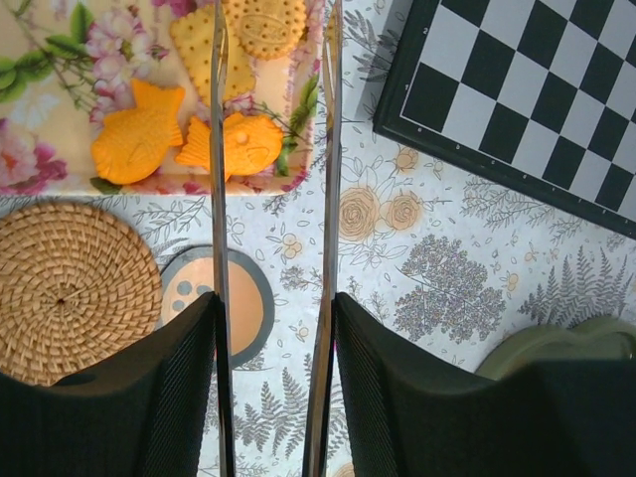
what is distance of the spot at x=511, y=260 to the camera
38.6 cm
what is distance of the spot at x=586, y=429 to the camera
3.3 cm
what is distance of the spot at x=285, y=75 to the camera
25.8 cm
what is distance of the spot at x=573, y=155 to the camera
35.6 cm
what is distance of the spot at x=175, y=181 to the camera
23.9 cm
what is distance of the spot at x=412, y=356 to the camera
8.9 cm
